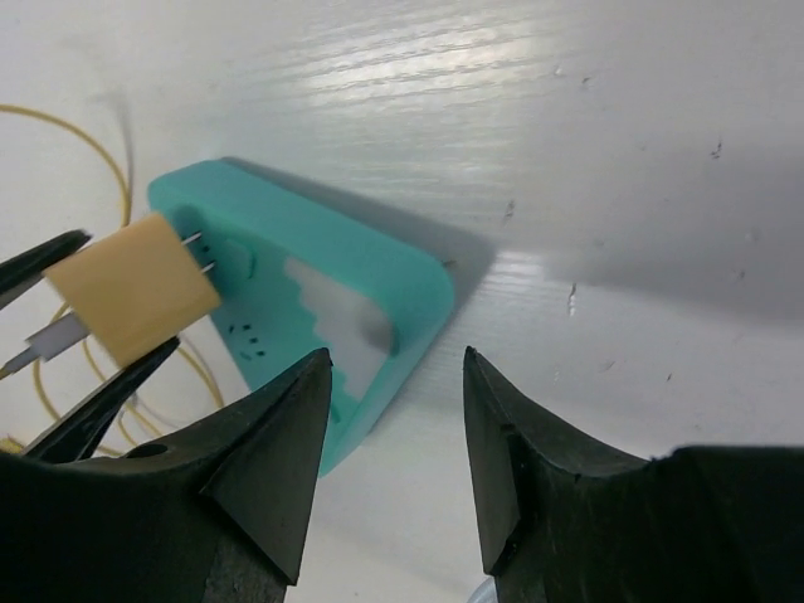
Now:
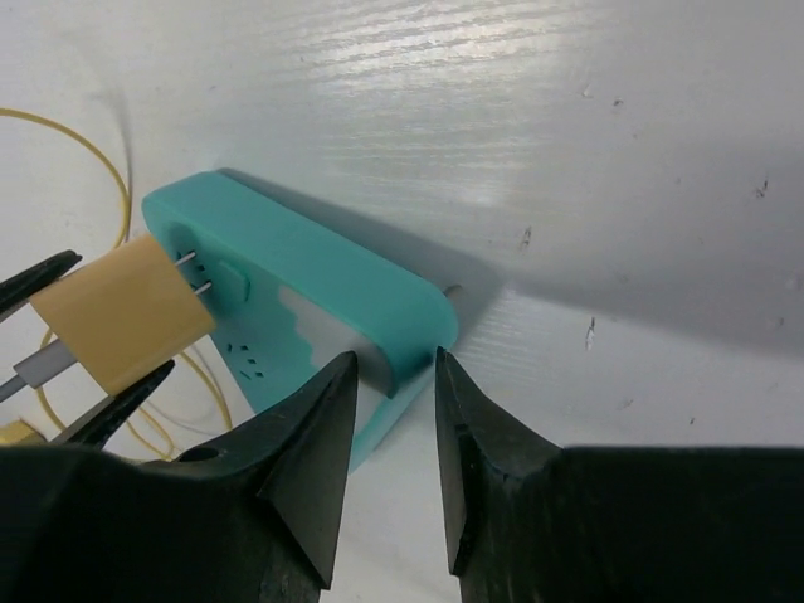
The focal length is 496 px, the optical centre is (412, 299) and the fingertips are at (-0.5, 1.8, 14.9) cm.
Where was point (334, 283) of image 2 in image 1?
[336, 251]
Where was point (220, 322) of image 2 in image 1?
[224, 300]
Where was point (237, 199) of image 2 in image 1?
[239, 183]
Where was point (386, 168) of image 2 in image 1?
[378, 152]
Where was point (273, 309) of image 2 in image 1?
[278, 282]
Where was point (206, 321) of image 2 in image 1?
[211, 299]
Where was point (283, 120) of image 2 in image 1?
[280, 111]
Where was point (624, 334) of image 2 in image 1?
[603, 298]
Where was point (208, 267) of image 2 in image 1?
[213, 247]
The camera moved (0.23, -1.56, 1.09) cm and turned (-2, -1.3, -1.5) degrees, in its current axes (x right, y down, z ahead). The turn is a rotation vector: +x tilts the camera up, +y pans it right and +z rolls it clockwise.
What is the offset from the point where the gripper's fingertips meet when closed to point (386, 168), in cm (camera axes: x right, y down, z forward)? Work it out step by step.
Match in image 1: (378, 152)
Lens distortion: small
Corrected for the turn = (378, 152) rotated by (2, 1.3, 1.5) degrees = (393, 132)
Parallax in y = 132 - 168 = -36 px
Pixels from centre = 132 - 299 = -167 px
Depth = (focal length * move down - pixels from centre * move ahead) / parallax = (496 * (-1.56) - (-167) * 1.09) / (-36) = (-773.76 - (-182.03)) / (-36) = -591.73 / (-36) = 16.4 cm
Right of the camera = (x - centre x) * depth / focal length = (386 - 412) * 16.4 / 496 = -0.9 cm
Down from the camera = (y - centre y) * depth / focal length = (168 - 299) * 16.4 / 496 = -4.3 cm
From the fingertips = (right, down, depth) - fingertips = (-0.9, -4.3, 16.4) - (-0.5, 1.8, 14.9) = (-0.4, -6.1, 1.5) cm
If I closed now, would that point be between the fingertips? no
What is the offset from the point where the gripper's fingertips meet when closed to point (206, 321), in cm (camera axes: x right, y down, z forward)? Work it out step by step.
Match in image 1: (211, 299)
Lens distortion: small
Corrected for the turn = (211, 299) rotated by (2, 1.3, 1.5) degrees = (224, 277)
Parallax in y = 277 - 321 = -44 px
Pixels from centre = 277 - 299 = -22 px
Depth = (focal length * move down - pixels from centre * move ahead) / parallax = (496 * (-1.56) - (-22) * 1.09) / (-44) = (-773.76 - (-23.98)) / (-44) = -749.78 / (-44) = 17.0 cm
Right of the camera = (x - centre x) * depth / focal length = (206 - 412) * 17.0 / 496 = -7.1 cm
Down from the camera = (y - centre y) * depth / focal length = (321 - 299) * 17.0 / 496 = 0.8 cm
From the fingertips = (right, down, depth) - fingertips = (-7.1, 0.8, 17.0) - (-0.5, 1.8, 14.9) = (-6.6, -1.0, 2.1) cm
If I closed now, would that point be between the fingertips? no
